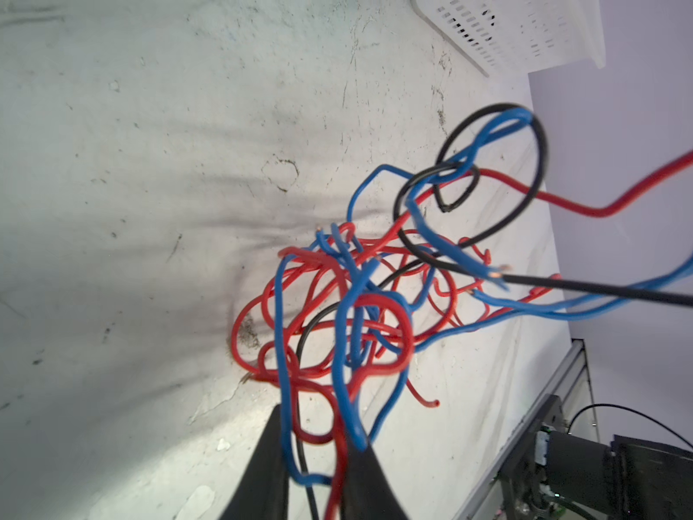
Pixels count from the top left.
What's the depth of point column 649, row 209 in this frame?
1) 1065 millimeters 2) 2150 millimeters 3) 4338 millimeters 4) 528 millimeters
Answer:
4
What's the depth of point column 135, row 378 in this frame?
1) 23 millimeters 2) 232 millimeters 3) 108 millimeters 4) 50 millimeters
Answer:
3
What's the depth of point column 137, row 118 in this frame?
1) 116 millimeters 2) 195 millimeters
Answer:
1
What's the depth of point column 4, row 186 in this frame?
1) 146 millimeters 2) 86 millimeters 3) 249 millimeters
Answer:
2
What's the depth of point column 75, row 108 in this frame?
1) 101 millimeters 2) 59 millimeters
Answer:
1
